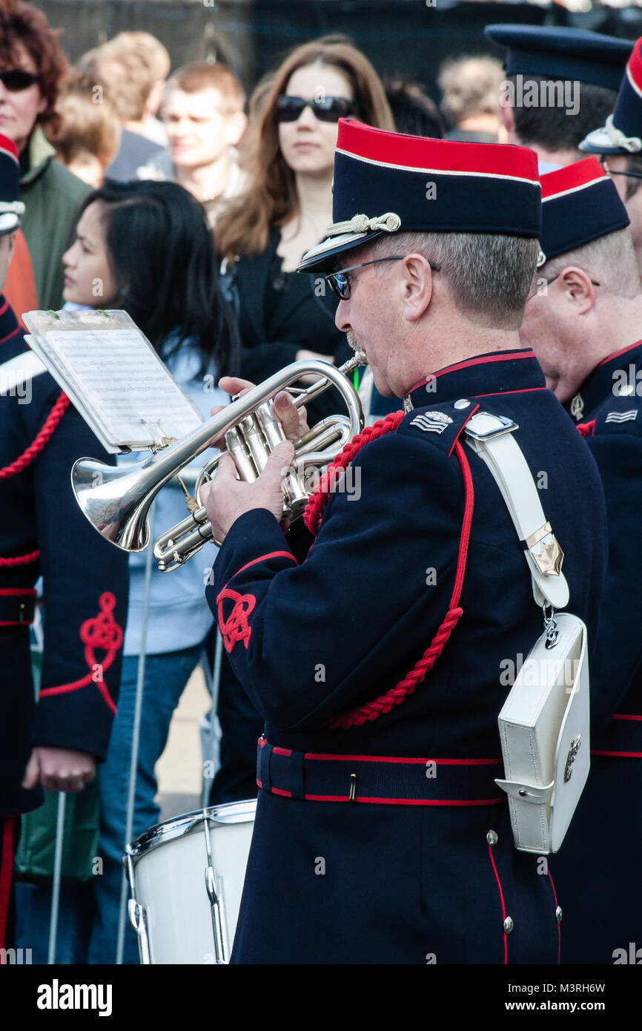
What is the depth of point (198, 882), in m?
5.74
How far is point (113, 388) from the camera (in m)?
4.91
